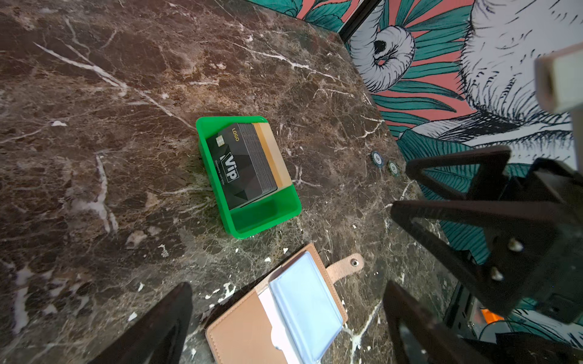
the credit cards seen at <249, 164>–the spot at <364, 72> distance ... 629mm.
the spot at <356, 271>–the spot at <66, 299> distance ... 328mm.
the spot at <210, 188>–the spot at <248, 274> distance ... 103mm.
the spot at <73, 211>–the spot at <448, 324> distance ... 588mm.
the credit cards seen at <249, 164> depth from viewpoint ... 230mm.
